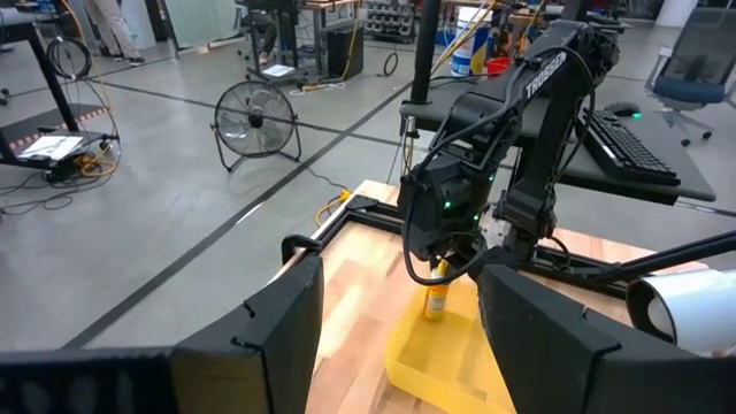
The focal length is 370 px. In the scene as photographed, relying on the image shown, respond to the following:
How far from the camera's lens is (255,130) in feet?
9.151

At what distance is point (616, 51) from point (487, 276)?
57.8 cm

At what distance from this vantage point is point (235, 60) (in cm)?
521.7

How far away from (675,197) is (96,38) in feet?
20.931

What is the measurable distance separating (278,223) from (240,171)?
74.0 centimetres

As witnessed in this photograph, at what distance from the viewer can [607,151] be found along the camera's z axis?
0.932m

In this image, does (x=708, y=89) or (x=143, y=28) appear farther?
(x=143, y=28)

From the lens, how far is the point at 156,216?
2286 millimetres

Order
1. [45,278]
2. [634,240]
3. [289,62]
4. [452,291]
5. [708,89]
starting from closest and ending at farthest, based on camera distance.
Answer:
[452,291]
[45,278]
[634,240]
[708,89]
[289,62]

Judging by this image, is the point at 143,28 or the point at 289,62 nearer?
the point at 289,62

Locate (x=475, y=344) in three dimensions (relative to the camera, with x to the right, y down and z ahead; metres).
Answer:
(0.162, 0.209, 0.578)

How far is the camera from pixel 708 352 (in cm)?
48.4

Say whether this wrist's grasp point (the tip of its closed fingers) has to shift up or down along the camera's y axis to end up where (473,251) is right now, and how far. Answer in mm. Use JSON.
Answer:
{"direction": "down", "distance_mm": 35}

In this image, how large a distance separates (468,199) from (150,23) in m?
6.358

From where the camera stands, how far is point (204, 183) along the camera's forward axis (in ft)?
8.581

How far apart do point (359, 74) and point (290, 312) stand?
522.1cm

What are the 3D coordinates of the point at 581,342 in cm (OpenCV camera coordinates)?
(3.6, 2.3, 6.3)

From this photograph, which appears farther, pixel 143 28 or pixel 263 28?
pixel 143 28

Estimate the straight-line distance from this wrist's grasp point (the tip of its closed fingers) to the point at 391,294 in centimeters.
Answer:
56.5

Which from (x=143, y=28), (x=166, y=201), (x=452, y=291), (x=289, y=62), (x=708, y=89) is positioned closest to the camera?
(x=452, y=291)

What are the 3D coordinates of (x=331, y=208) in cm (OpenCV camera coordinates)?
(-25.2, -1.1, 238.2)

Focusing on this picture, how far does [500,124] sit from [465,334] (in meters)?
0.349

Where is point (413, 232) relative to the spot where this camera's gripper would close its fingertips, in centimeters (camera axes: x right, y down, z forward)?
(4.0, 0.8, 33.8)

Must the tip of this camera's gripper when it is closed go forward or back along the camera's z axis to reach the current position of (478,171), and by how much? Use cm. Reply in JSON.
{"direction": "forward", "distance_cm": 29.9}

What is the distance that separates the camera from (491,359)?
558 mm

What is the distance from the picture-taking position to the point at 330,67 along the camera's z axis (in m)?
4.639

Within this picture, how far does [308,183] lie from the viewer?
2649 mm
